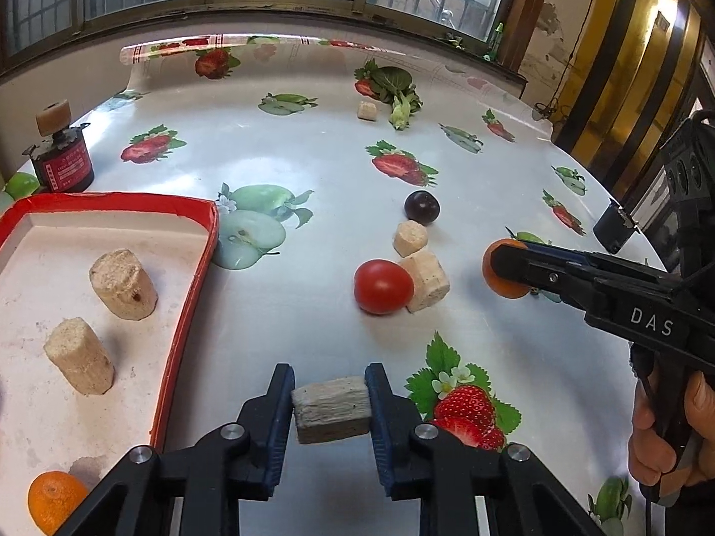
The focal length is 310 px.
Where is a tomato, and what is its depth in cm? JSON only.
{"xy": [384, 286], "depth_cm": 17.0}
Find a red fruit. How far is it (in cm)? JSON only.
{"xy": [468, 402], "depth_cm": 15.8}
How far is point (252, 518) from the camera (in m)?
0.108
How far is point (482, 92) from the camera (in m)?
0.459
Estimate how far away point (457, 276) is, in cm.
21.5
